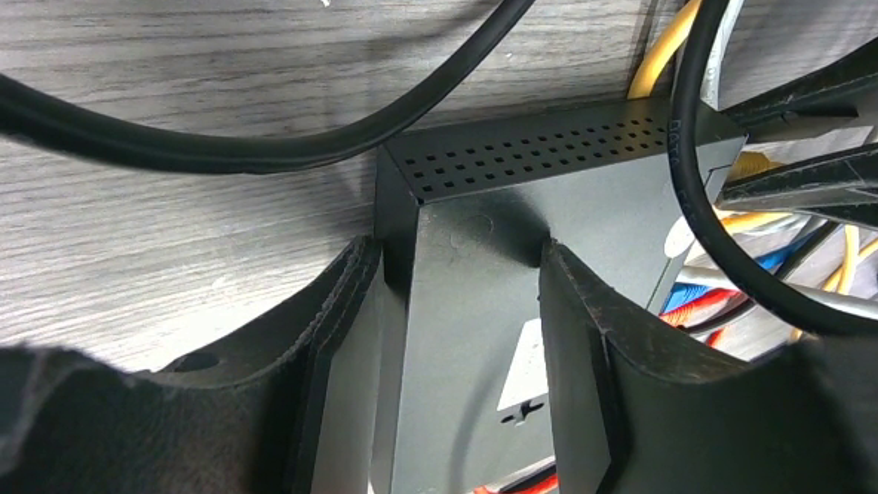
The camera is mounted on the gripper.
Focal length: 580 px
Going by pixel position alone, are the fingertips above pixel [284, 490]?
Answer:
Yes.
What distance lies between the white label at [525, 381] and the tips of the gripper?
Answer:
It's 62 mm.
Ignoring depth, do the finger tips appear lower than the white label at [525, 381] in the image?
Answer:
No.
